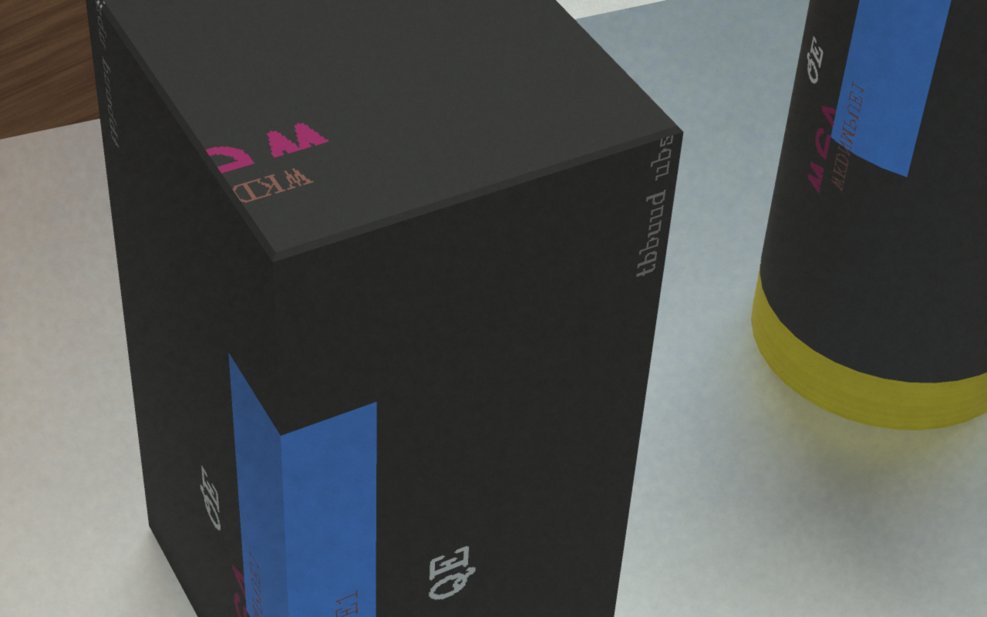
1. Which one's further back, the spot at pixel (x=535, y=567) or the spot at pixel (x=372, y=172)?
spot at pixel (x=535, y=567)
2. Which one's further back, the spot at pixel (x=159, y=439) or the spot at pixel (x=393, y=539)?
spot at pixel (x=159, y=439)
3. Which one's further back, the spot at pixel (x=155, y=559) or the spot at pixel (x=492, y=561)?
spot at pixel (x=155, y=559)
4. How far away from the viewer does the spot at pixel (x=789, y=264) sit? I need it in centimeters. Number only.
41.3
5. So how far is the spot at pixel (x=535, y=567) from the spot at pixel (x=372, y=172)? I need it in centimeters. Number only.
9.5
